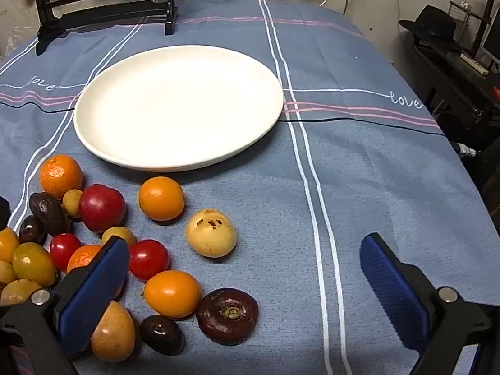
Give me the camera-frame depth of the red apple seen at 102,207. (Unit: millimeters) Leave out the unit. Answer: 199
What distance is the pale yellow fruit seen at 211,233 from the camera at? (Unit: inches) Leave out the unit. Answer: 7.5
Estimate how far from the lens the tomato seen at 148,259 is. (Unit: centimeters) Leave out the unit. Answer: 18.0
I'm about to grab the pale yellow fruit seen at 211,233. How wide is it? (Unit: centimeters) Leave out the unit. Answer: 4.0
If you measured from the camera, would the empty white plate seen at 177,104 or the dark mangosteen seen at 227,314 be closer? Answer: dark mangosteen
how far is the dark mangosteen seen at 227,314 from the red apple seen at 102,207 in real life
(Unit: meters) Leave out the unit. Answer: 0.127
